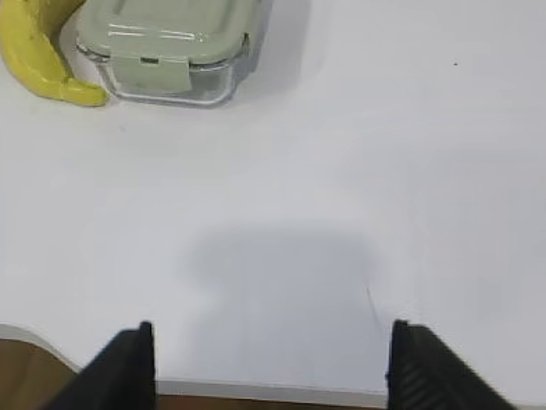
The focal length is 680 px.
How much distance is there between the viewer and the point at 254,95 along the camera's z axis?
45.6 centimetres

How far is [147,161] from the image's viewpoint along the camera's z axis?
0.420 meters

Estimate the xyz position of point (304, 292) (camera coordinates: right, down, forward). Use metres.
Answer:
(0.017, 0.047, 0.364)

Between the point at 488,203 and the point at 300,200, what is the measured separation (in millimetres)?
110

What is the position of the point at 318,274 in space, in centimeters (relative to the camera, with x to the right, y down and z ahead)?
(2.5, 3.8, 37.2)

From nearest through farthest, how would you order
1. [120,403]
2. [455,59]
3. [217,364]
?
[120,403] → [217,364] → [455,59]

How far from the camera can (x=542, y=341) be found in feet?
1.141

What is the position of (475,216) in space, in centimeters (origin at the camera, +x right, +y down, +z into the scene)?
(11.8, 0.7, 39.6)

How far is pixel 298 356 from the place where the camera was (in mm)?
342

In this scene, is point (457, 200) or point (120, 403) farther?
point (457, 200)

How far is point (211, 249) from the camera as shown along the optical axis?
1.251ft

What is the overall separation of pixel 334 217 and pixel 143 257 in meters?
0.111

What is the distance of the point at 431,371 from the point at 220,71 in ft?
1.087

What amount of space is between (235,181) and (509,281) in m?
0.166

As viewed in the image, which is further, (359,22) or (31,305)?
(359,22)

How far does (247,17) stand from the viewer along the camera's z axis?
41.5 centimetres

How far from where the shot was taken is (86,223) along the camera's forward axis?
39.1 centimetres

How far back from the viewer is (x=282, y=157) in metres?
0.423

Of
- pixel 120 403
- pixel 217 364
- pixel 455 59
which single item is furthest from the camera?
pixel 455 59

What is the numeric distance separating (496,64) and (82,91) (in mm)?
278

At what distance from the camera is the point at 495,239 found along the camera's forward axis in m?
0.386

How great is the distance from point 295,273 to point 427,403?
27.6 centimetres

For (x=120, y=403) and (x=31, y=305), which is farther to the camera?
(x=31, y=305)
